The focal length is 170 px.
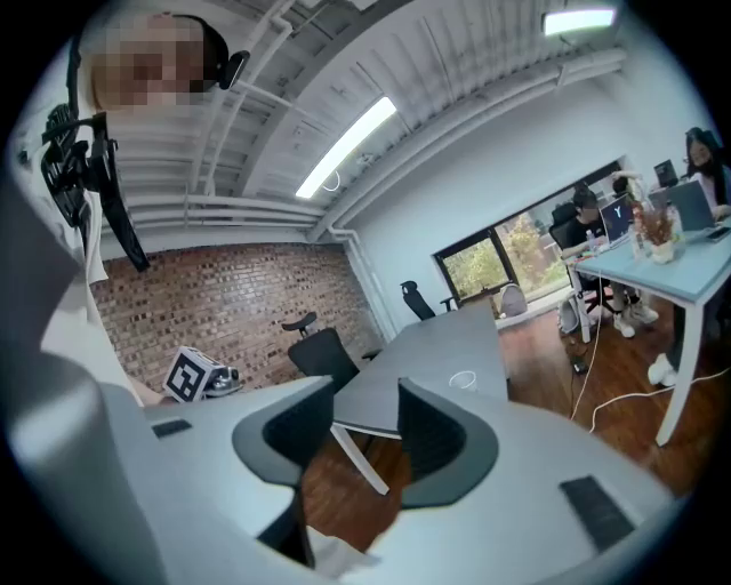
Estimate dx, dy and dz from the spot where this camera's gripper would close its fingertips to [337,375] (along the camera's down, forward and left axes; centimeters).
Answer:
(66.8, 126.4, 23.9)

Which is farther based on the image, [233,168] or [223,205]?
[223,205]

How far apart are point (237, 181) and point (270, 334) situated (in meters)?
1.73

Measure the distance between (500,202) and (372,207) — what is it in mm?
1887

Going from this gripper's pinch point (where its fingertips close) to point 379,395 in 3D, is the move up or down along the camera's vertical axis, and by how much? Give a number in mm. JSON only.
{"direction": "down", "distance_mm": 394}

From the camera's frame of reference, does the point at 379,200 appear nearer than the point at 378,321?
Yes

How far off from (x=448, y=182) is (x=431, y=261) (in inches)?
45.12

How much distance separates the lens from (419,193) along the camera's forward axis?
225.2 cm

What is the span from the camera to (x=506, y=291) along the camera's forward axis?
6.126ft

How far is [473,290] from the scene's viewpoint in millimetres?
2271

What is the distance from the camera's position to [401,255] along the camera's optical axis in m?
2.60

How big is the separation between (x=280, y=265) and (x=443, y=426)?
2306mm

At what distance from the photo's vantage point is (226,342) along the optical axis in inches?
51.05

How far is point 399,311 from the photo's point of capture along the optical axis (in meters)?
2.81

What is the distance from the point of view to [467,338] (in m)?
0.78

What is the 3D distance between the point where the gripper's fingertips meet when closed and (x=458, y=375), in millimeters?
461

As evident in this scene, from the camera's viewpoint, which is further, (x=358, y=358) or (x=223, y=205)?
(x=358, y=358)

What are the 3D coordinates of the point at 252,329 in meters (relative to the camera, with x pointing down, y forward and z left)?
(0.391, 1.531, 1.140)

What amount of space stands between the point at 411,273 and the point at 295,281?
1683mm

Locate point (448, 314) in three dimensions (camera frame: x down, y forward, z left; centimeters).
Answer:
(19.7, 132.6, -67.1)

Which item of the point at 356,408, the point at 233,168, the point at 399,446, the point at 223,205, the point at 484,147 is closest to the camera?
the point at 356,408

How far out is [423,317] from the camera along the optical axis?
189.2 cm

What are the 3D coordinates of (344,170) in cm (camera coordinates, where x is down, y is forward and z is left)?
(-168.9, 212.9, 30.9)

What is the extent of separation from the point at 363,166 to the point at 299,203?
3.619 ft

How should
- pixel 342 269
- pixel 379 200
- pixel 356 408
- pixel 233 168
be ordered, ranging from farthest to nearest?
1. pixel 342 269
2. pixel 379 200
3. pixel 233 168
4. pixel 356 408

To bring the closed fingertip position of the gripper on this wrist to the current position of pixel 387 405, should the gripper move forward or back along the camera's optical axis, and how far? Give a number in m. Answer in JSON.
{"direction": "forward", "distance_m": 0.468}

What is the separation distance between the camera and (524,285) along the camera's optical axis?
1.86m
